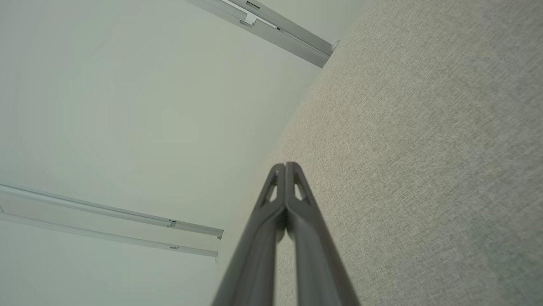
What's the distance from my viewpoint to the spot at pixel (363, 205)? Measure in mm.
Estimated at 210 millimetres.
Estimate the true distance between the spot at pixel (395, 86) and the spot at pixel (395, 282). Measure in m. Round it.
Close to 0.16 metres.
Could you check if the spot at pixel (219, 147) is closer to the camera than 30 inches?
no
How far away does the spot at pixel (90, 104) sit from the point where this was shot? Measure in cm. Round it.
The depth is 77 centimetres.
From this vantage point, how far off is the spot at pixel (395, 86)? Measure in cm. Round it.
I'd say 22 centimetres.
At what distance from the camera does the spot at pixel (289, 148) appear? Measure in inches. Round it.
It's about 16 inches away.
